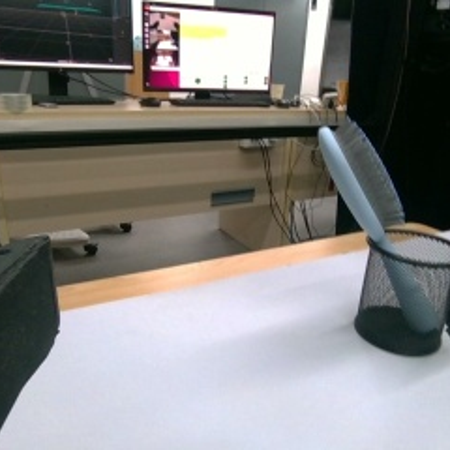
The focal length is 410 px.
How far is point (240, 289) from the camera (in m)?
0.495
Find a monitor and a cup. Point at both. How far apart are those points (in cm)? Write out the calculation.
Monitor: pixel (207, 44), depth ≈ 179.6 cm
Cup: pixel (387, 330), depth ≈ 38.5 cm
Gap in the image plane ≈ 91.9 cm
Depth gap = 179.6 - 38.5 = 141.1 cm
Total distance = sqrt(gap in the image plane^2 + depth gap^2) = sqrt(91.9^2 + 141.1^2) = 168.4 cm
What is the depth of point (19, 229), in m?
1.411
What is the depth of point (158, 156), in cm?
153.1
